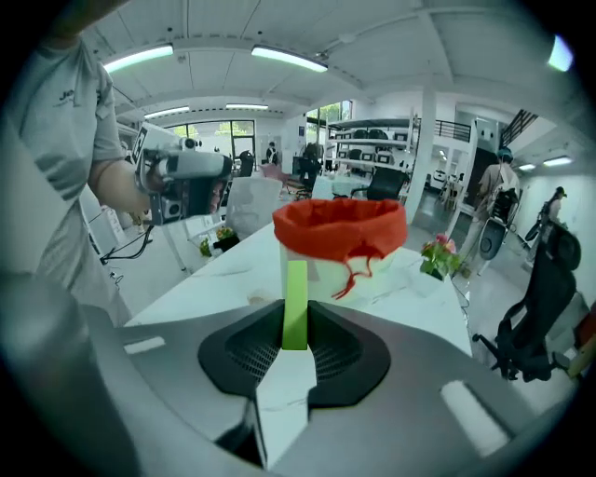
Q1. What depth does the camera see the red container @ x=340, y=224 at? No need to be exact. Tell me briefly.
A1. In this image, the depth of the red container @ x=340, y=224 is roughly 0.12 m.

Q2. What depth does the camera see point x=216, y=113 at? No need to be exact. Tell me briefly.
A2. In this image, the depth of point x=216, y=113 is roughly 3.78 m.

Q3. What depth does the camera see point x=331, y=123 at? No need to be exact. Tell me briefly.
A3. In this image, the depth of point x=331, y=123 is roughly 2.82 m.

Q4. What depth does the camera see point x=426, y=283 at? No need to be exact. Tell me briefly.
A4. In this image, the depth of point x=426, y=283 is roughly 0.31 m.

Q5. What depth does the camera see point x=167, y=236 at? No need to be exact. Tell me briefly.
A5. In this image, the depth of point x=167, y=236 is roughly 1.08 m.

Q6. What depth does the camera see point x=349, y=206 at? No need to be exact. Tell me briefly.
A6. In this image, the depth of point x=349, y=206 is roughly 0.27 m.

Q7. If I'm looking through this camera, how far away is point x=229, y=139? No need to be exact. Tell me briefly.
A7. The camera sees point x=229, y=139 at a depth of 4.66 m.

